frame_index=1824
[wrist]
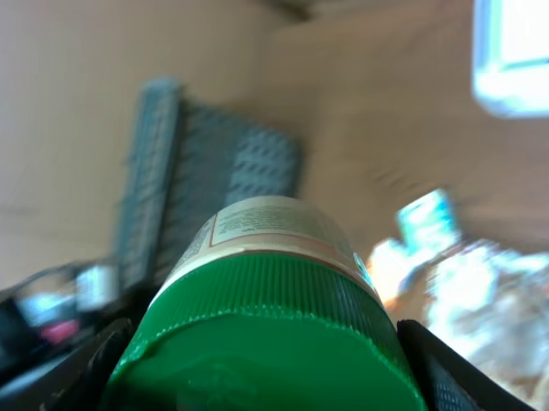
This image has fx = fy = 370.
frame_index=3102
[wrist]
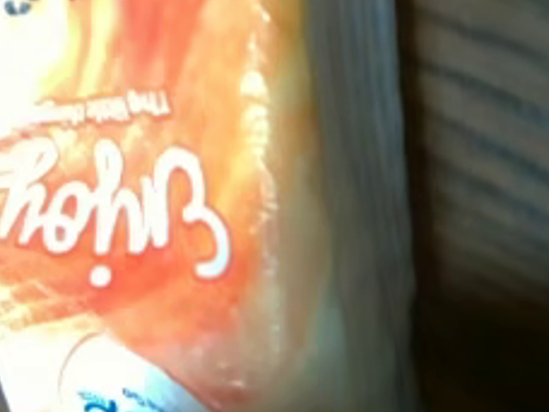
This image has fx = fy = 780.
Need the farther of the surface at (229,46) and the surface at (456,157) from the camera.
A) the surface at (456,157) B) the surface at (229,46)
A) the surface at (456,157)
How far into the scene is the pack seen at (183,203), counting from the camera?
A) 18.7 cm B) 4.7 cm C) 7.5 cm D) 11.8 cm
C) 7.5 cm
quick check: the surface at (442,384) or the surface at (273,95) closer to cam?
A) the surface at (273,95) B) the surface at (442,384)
A) the surface at (273,95)
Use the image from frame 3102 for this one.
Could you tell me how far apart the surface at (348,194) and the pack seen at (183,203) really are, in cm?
1.6 cm
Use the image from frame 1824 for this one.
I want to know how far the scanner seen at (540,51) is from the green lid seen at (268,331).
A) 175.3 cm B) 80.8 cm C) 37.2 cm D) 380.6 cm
C) 37.2 cm
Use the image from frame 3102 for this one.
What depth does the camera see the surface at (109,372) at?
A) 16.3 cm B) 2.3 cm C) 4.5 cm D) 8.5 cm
D) 8.5 cm
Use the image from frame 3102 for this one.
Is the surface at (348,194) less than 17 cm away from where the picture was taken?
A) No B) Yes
B) Yes
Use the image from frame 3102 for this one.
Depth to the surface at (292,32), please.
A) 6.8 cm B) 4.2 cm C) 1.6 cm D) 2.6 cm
A) 6.8 cm
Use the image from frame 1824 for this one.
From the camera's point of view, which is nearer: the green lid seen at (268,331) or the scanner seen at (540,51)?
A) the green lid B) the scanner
A) the green lid
